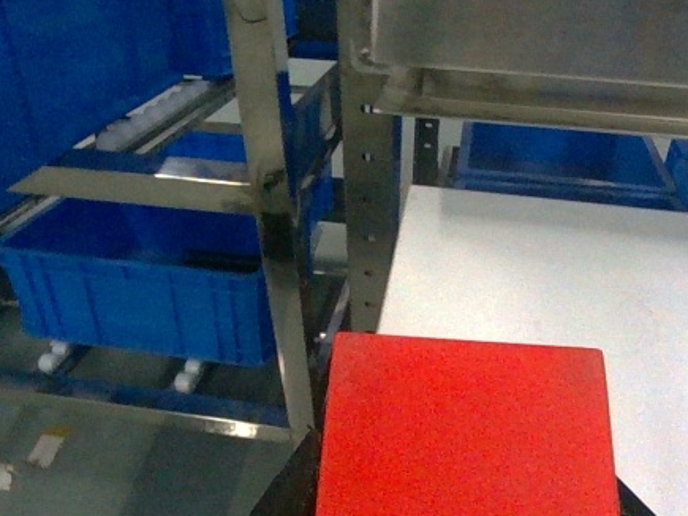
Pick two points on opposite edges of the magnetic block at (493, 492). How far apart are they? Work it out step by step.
True size: about 3.5 cm
Opposite edges: (320, 480), (617, 501)
Apparent size = sqrt((617 - 320)^2 + (501 - 480)^2) = 298 px
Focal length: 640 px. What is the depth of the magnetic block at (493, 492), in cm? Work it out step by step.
Depth = focal length * true size / apparent size = 640 * 3.5 / 298 = 7.5 cm
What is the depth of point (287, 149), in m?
0.590
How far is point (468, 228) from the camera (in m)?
0.474
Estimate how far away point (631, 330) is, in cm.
40.6
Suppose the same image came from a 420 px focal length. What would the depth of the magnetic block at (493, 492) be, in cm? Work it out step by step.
Depth = focal length * true size / apparent size = 420 * 3.5 / 298 = 4.9 cm
